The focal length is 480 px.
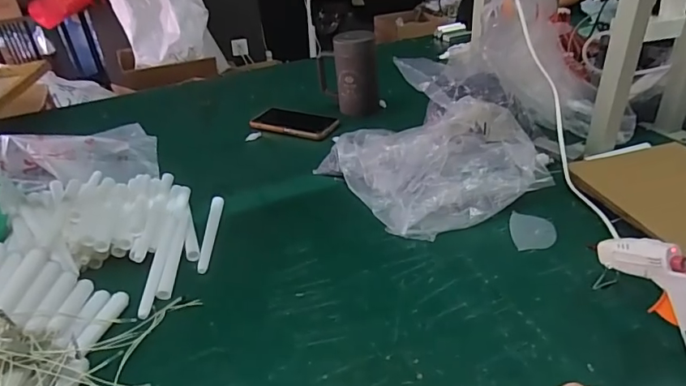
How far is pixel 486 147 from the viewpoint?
694 millimetres

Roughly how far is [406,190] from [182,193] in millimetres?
338

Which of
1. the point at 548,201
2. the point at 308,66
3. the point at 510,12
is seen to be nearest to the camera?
the point at 548,201

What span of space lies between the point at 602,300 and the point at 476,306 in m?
0.135

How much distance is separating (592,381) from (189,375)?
1.256 ft

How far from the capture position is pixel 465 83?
0.754m

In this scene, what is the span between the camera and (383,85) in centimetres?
113.5

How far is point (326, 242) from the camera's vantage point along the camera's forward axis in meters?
0.638

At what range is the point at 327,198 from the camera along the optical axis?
28.57 inches

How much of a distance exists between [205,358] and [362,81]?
24.94 inches

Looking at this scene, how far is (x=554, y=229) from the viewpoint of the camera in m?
0.622

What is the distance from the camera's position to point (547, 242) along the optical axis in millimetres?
604

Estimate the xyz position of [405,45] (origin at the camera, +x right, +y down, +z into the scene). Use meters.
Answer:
(0.187, -0.439, 1.431)

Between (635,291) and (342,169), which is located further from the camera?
(342,169)

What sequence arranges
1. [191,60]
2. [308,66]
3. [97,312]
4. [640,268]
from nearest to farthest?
1. [640,268]
2. [97,312]
3. [308,66]
4. [191,60]

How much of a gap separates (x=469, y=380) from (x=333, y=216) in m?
0.306

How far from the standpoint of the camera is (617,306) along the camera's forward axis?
0.510m

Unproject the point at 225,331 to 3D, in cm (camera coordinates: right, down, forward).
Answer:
(-12.7, 14.9, 51.9)

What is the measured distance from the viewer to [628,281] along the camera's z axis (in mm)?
532

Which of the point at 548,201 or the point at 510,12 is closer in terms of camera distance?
the point at 548,201

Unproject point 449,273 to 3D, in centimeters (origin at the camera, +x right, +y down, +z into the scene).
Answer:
(12.7, 9.6, 57.1)

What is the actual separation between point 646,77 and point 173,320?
89.7 centimetres
